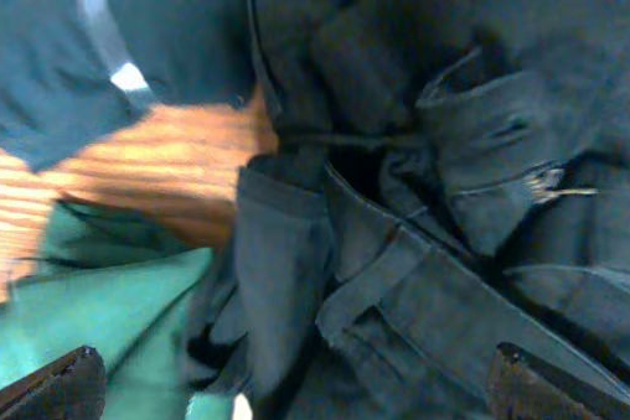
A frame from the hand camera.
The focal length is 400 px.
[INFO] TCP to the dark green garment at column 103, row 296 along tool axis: 3.0 in
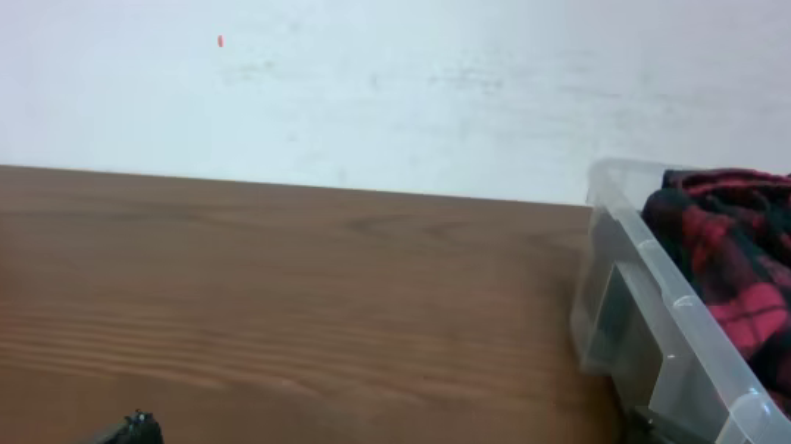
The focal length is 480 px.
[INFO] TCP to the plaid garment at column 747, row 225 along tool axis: 6.7 in
